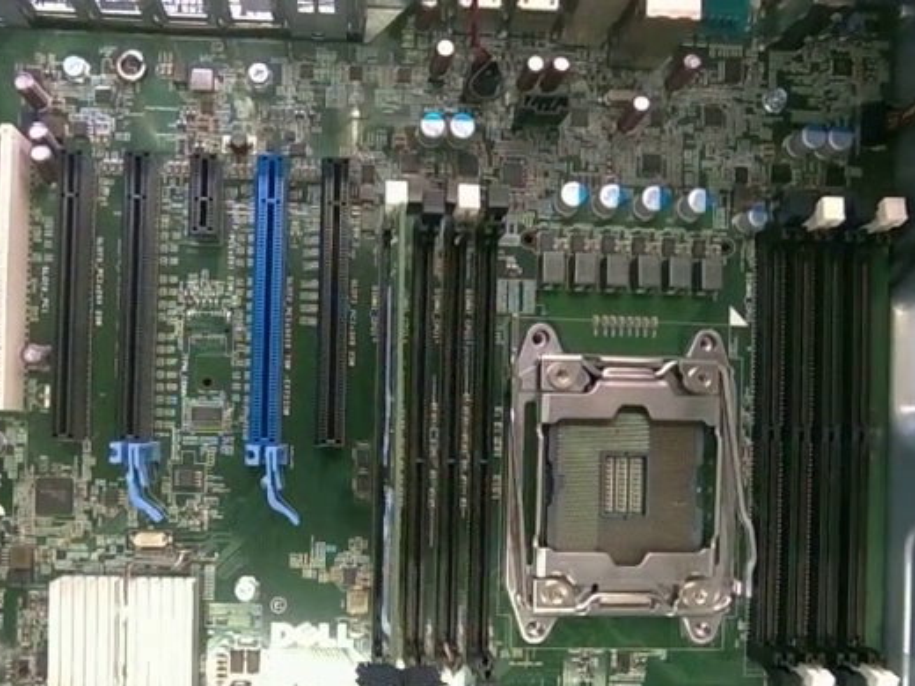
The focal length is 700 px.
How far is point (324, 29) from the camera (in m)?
0.22
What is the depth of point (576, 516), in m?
0.22
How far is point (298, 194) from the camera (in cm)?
22.5
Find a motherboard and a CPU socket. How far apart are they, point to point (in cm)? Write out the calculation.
Motherboard: at (451, 342), depth: about 22.4 cm
CPU socket: at (623, 482), depth: about 22.5 cm
Gap in the image plane: about 7.3 cm
Depth gap = 22.5 - 22.4 = 0.1 cm
Total distance = sqrt(gap in the image plane^2 + depth gap^2) = sqrt(7.3^2 + 0.1^2) = 7.3 cm
